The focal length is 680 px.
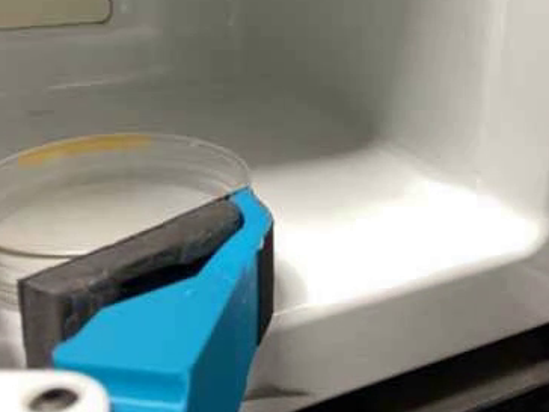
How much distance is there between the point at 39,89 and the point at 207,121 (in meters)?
0.13

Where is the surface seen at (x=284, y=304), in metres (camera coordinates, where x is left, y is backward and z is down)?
(-0.003, -0.204, 0.029)

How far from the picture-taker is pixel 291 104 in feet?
1.28

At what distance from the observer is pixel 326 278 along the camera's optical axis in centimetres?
21.8

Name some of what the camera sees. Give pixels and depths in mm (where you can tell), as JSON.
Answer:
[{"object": "clear petri dish", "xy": [104, 166]}, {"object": "open incubator", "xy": [404, 98], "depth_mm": 299}]

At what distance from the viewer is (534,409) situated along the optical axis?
25.2 cm

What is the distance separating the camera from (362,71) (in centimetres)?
33.0

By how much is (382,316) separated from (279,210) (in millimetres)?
70

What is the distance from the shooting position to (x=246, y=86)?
1.405 feet

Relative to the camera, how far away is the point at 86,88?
0.43m

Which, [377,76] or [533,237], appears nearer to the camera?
[533,237]

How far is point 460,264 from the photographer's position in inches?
8.89

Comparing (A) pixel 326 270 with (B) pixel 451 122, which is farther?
(B) pixel 451 122

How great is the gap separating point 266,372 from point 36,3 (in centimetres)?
30.3

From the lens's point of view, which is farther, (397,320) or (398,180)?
(398,180)

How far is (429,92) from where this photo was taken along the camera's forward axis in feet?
0.92

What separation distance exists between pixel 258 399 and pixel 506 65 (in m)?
0.14

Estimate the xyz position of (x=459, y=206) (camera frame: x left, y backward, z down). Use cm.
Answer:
(-7.1, -26.0, 0.0)
